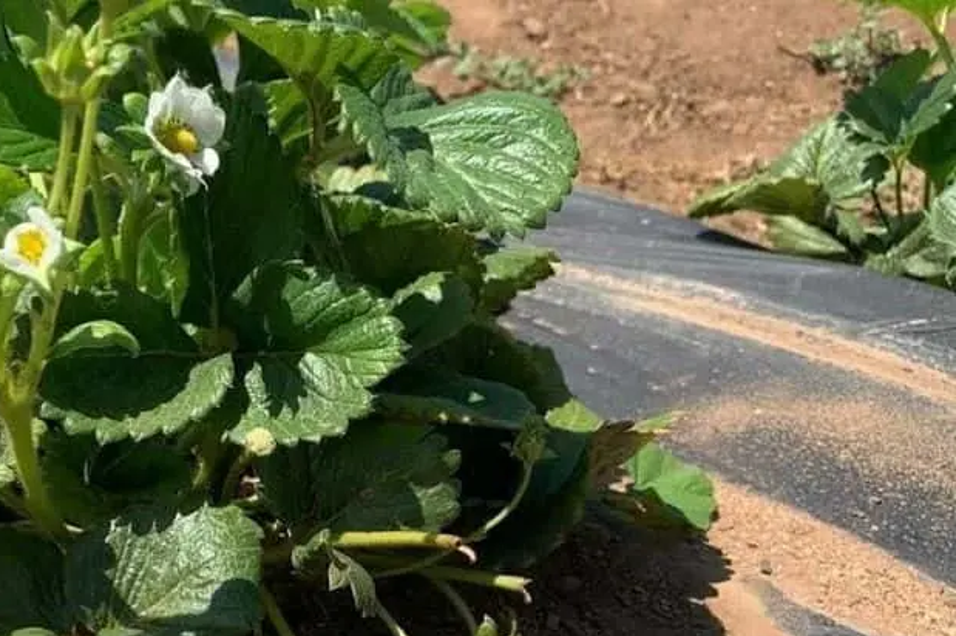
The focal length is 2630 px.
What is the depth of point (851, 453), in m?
0.947
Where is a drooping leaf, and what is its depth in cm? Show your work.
Location: (240, 212)
Edge pixels: (209, 326), (255, 85)
Size in pixels = √((255 - 209)² + (326 - 85)²) = 245 px
True size ≈ 7.0 cm
Distance = focal length × true size / size in pixels = 2630 × 7.0 / 245 = 75.1 cm
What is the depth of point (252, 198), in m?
0.752
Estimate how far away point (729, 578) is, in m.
0.876
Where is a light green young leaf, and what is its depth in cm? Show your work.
Location: (467, 152)
Edge pixels: (343, 111), (572, 182)
Size in pixels = √((572 - 343)² + (182 - 111)²) = 240 px
True size ≈ 6.8 cm
Distance = focal length × true size / size in pixels = 2630 × 6.8 / 240 = 74.5 cm
